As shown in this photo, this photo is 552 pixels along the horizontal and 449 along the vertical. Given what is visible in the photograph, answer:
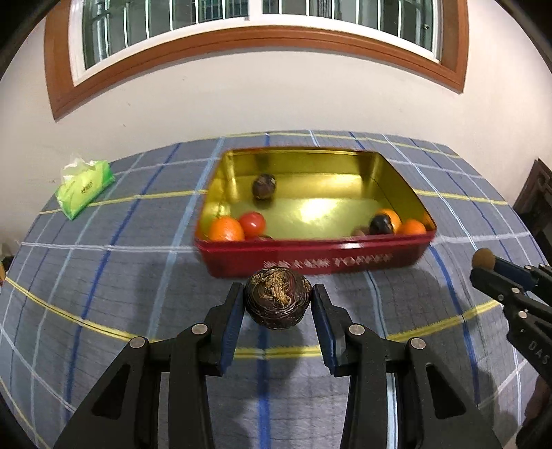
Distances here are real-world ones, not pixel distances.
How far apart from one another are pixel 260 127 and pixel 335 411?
25.09 inches

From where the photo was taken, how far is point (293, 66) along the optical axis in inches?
17.42

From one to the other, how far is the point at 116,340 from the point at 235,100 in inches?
23.30

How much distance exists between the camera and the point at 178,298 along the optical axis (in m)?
0.179

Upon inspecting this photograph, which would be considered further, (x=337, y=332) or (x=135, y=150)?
(x=135, y=150)

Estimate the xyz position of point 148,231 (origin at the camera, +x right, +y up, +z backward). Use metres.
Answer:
(-0.167, 0.002, -0.240)

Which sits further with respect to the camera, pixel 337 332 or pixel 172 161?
pixel 172 161

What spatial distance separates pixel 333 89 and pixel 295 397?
0.668 meters

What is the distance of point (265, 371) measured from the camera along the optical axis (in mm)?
136

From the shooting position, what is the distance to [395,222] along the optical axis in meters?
0.203

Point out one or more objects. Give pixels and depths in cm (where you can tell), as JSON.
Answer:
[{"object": "red TOFFEE tin", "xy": [345, 263], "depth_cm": 18.4}, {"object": "red tomato", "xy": [253, 223], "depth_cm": 21.1}, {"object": "dark brown water chestnut", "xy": [277, 297]}, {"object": "green tissue pack", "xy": [85, 188]}]

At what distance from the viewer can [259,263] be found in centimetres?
17.9

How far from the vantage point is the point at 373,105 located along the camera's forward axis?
528 mm

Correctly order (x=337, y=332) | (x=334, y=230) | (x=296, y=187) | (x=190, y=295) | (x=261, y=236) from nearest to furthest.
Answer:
(x=337, y=332) < (x=190, y=295) < (x=261, y=236) < (x=334, y=230) < (x=296, y=187)

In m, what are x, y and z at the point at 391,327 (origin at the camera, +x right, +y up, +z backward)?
(0.101, -0.083, -0.155)

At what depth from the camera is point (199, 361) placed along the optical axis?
6.2 centimetres

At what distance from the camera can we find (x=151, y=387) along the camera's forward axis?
50 mm

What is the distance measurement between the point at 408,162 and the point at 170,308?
0.492m
